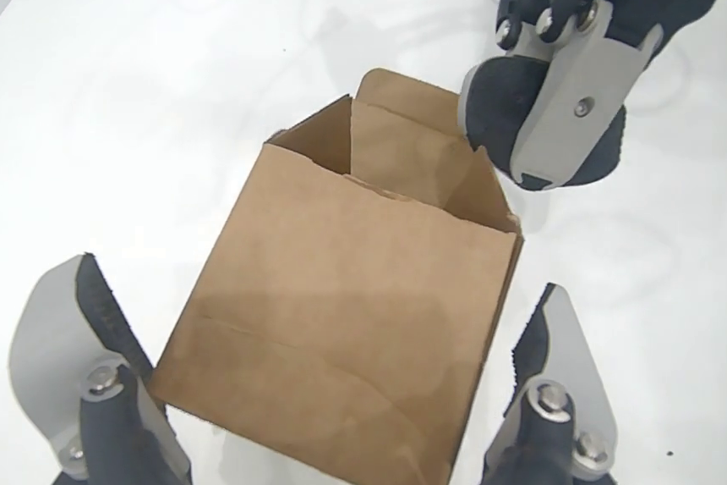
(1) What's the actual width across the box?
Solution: around 77 mm
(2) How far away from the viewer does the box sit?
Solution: around 98 mm
